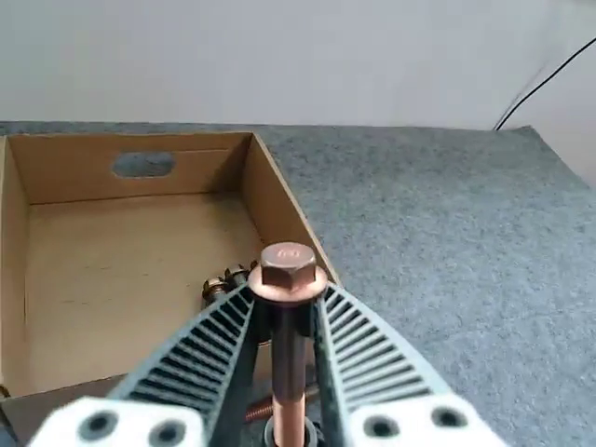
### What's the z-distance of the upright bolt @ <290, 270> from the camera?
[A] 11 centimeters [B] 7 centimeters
A

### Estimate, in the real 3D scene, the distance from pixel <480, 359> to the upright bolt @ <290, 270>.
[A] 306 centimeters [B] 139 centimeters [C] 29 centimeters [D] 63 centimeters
C

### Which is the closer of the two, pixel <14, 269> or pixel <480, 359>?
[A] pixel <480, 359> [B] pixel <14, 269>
B

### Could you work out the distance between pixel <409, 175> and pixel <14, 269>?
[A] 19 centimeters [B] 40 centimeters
B

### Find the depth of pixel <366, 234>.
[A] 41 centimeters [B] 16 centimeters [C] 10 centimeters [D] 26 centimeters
A

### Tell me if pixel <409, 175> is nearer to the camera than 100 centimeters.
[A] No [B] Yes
B

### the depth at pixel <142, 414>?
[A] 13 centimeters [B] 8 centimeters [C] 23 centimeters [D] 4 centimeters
B

